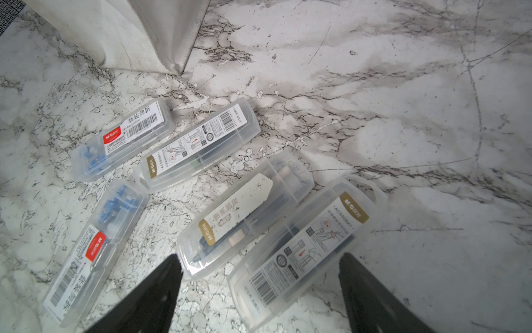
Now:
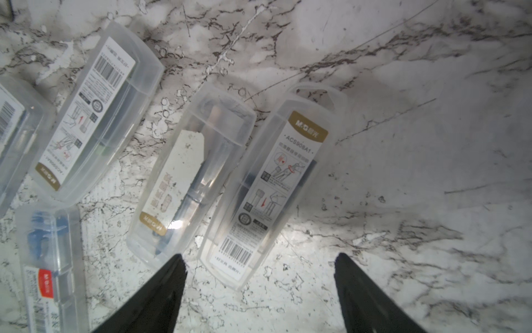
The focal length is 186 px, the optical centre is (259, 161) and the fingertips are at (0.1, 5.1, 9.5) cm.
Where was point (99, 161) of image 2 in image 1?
[189, 171]
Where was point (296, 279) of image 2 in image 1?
out of view
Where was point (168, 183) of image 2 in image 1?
[233, 206]
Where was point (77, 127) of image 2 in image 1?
[189, 144]
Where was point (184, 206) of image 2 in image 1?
[237, 229]
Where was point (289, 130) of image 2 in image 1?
[338, 203]
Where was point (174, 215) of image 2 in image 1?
[226, 233]
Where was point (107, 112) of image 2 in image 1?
[214, 142]
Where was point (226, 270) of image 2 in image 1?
[248, 302]
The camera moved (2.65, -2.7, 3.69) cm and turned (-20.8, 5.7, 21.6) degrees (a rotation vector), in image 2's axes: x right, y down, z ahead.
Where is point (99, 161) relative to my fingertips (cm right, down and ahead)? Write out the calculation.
Same point in image 1: (189, 171)
Lens distortion: small
Without the rotation = (189, 171) rotated by (20.8, -5.7, -21.6) degrees = (162, 133)
Disparity in x = 162 - 99 = 63 px
Pixels from centre = 162 - 259 = -97 px
Depth = (focal length * move right - pixels from centre * move ahead) / disparity = (186 * 2.65 - (-97) * 3.69) / 63 = (492.9 - (-357.93)) / 63 = 850.83 / 63 = 13.5 cm
Right of the camera = (x - centre x) * depth / focal length = (99 - 259) * 13.5 / 186 = -11.6 cm
Down from the camera = (y - centre y) * depth / focal length = (161 - 161) * 13.5 / 186 = 0.0 cm
Offset = (right, down, depth) - fingertips = (-11.6, 0.0, 13.5) - (0.1, 5.1, 9.5) = (-11.7, -5.1, 4.0) cm
Between the fingers? no
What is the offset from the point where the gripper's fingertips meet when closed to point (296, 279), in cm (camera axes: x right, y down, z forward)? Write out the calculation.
Same point in image 1: out of view, so can't triangulate
Depth by eye: about 14.3 cm
Right of the camera: about 2.8 cm
Down from the camera: about 8.4 cm
Offset = (right, down, depth) - fingertips = (2.8, 8.4, 14.3) - (0.1, 5.1, 9.5) = (2.7, 3.3, 4.8) cm
Between the fingers? no
